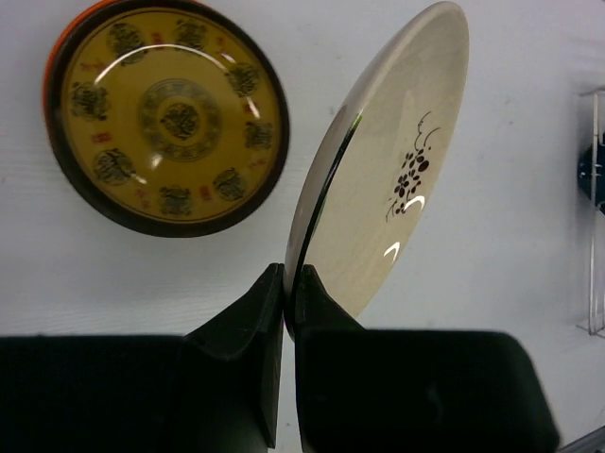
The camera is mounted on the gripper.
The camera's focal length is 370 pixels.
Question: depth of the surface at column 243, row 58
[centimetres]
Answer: 25.3 centimetres.

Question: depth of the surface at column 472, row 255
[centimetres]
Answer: 44.1 centimetres.

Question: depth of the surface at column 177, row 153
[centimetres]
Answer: 24.5 centimetres.

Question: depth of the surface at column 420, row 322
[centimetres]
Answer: 40.8 centimetres.

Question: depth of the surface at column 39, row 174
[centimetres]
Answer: 23.2 centimetres.

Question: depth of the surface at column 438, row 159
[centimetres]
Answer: 21.7 centimetres.

